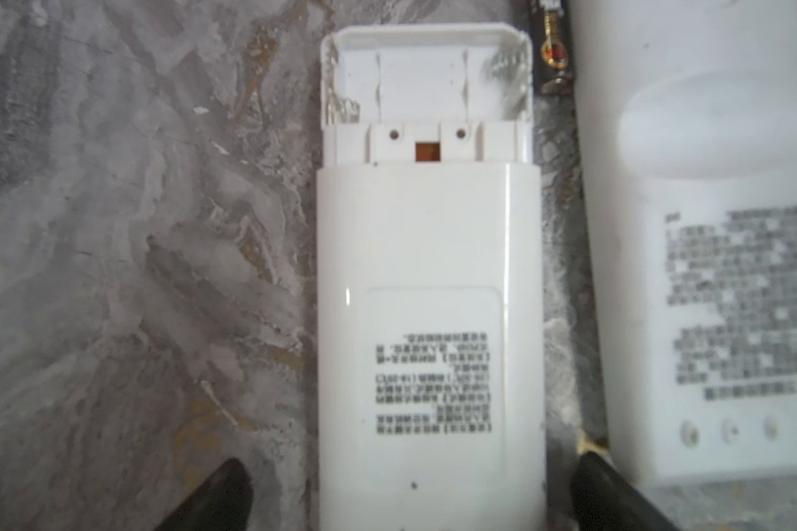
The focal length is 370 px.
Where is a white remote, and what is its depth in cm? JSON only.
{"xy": [429, 325], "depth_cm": 8.3}
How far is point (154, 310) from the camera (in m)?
0.103
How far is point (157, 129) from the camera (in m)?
0.104
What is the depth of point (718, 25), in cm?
8.1
